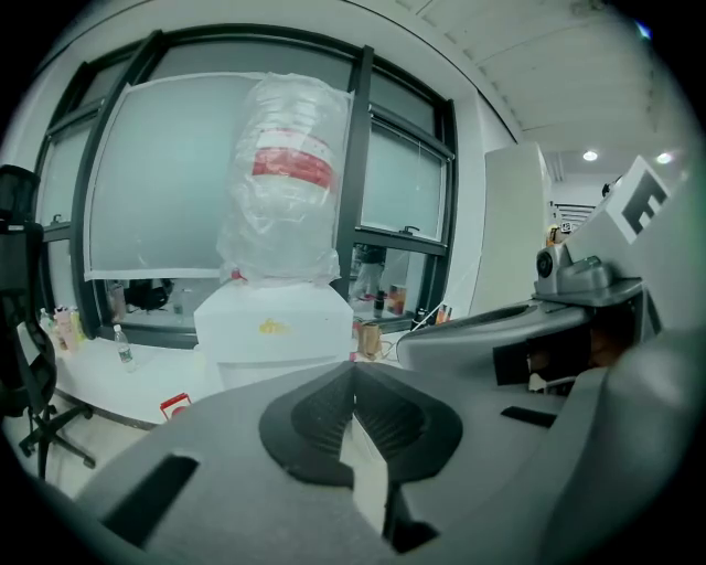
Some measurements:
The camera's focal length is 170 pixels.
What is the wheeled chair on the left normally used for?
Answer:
It is normally used for sitting, typically at a desk.
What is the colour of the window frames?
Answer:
The window frames are dark grey.
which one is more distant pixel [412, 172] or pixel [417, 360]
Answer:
Pixel [412, 172]
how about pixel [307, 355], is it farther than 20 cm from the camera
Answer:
Yes
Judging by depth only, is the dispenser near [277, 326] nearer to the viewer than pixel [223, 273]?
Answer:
Yes
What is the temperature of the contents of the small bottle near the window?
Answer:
The photo cannot show that.
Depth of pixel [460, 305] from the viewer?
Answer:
111.2 cm
